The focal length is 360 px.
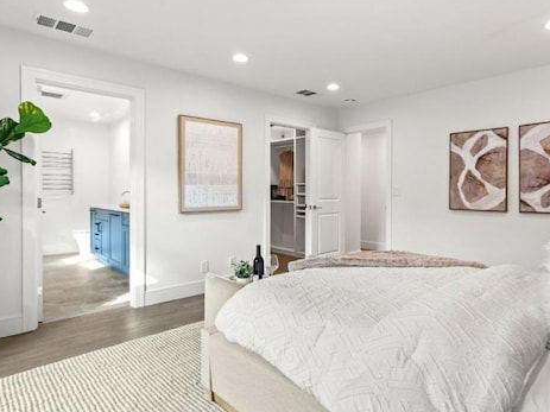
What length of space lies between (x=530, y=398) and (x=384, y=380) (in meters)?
0.42

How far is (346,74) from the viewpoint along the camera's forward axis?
3994 millimetres

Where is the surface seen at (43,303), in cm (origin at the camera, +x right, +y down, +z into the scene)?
(-241, 101, 394)

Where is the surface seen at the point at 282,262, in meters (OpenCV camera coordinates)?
(0.13, 0.96, 6.16)

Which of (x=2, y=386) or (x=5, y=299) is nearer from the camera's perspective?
(x=2, y=386)

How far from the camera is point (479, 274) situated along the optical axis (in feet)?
6.15

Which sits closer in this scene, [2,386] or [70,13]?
[2,386]

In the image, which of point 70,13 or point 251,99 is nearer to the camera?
point 70,13

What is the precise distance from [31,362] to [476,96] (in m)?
4.96

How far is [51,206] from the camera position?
6.88 meters

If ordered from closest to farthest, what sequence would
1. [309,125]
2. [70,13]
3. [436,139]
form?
[70,13] → [436,139] → [309,125]

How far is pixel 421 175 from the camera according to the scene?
4.64 metres

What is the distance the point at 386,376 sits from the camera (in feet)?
3.57

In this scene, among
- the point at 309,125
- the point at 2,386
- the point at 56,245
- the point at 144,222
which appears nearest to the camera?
the point at 2,386

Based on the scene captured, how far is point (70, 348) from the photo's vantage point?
2.87 metres

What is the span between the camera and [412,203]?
474cm

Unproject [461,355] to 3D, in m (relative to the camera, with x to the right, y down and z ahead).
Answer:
(0.58, 0.46, 1.11)

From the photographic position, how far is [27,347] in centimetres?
291

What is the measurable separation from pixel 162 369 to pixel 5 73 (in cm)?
270

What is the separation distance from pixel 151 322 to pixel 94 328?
465mm

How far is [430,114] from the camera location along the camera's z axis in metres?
4.54

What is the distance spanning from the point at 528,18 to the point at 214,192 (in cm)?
340

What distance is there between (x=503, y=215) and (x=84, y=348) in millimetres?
4265
